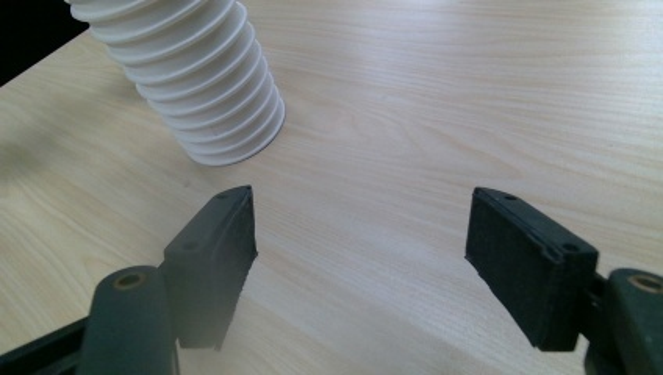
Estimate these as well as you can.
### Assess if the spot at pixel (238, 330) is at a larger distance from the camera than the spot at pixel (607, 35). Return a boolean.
False

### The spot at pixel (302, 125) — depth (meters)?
Around 0.260 metres.

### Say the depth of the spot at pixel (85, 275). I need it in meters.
About 0.221 metres.

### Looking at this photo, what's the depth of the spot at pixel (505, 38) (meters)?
Its depth is about 0.268 metres.

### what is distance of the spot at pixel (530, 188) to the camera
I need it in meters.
Depth: 0.186 metres.

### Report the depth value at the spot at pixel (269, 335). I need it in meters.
Approximately 0.171 metres.

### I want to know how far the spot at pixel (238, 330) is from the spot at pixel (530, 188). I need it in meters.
Approximately 0.175 metres.

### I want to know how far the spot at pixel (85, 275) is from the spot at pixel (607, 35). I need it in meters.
0.399 metres or so.

